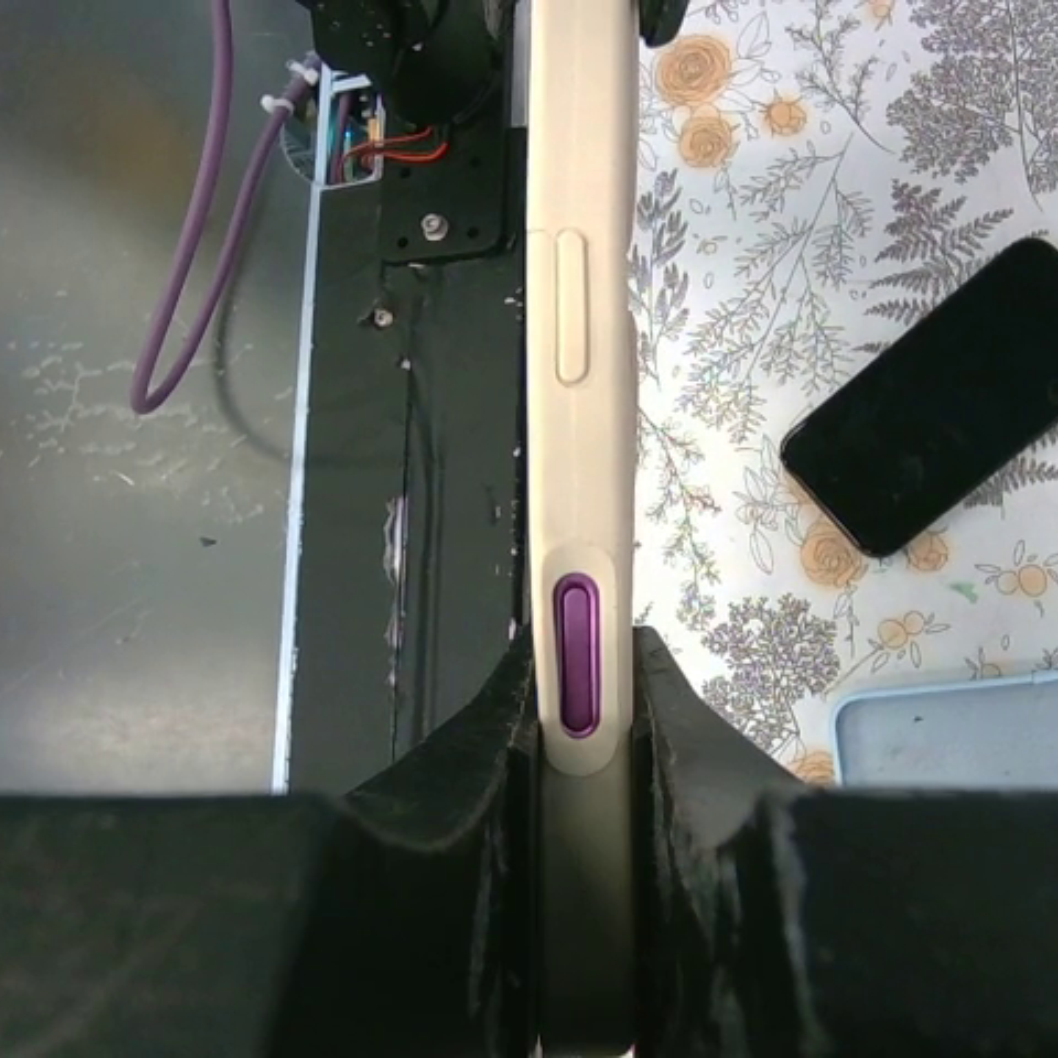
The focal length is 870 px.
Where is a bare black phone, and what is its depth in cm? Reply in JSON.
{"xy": [966, 397], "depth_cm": 37.0}
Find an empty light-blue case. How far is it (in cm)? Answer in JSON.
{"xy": [1050, 739], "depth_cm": 34.7}
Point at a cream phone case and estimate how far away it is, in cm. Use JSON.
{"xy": [578, 331], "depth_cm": 10.1}
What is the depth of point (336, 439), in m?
0.453
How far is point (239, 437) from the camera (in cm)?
47.2
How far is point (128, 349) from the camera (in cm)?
50.2
